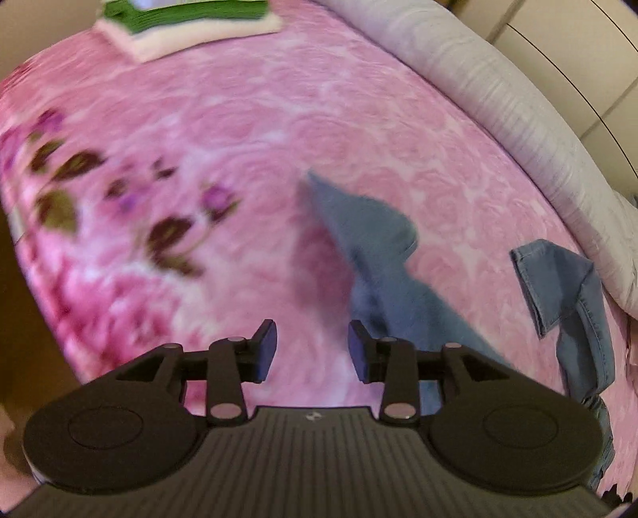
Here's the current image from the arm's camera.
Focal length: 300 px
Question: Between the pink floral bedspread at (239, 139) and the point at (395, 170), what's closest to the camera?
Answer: the pink floral bedspread at (239, 139)

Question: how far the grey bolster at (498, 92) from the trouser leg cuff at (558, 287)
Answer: 447 mm

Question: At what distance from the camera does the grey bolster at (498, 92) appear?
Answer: 511 mm

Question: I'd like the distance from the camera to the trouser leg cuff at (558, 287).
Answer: 438 mm

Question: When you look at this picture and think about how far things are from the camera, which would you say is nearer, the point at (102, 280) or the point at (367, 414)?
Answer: the point at (367, 414)

